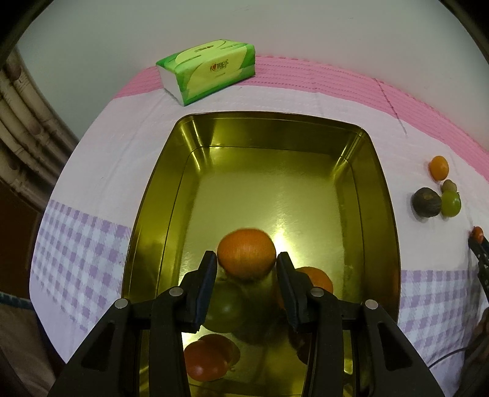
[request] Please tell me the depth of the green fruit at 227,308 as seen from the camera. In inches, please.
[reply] 4.0 inches
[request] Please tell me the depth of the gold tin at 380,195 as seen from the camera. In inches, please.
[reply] 4.5 inches
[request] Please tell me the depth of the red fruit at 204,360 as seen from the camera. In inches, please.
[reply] 3.6 inches
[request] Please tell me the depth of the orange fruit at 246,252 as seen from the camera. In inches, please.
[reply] 4.0 inches
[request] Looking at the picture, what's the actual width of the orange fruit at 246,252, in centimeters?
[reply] 3.5 centimeters
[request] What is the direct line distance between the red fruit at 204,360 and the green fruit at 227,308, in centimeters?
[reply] 4.4 centimeters
